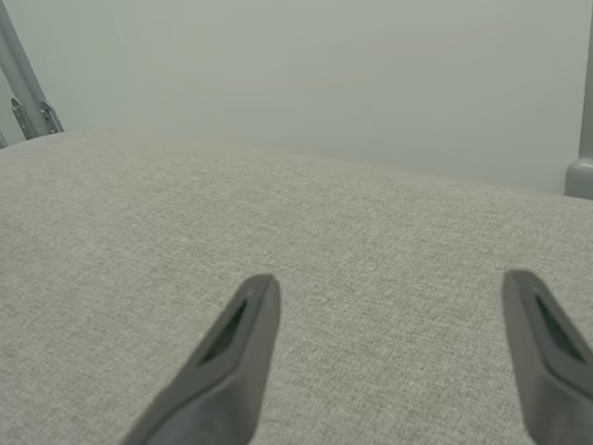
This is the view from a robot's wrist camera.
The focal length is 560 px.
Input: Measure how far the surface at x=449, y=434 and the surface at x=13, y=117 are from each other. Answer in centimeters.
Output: 115.3 cm
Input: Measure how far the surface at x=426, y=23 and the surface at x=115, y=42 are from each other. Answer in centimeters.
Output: 54.6 cm
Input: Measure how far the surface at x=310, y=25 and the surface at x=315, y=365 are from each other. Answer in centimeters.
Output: 56.4 cm
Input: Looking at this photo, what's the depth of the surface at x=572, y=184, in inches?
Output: 23.0 in
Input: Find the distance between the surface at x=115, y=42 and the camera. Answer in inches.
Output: 37.1 in
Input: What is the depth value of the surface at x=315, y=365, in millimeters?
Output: 219 mm
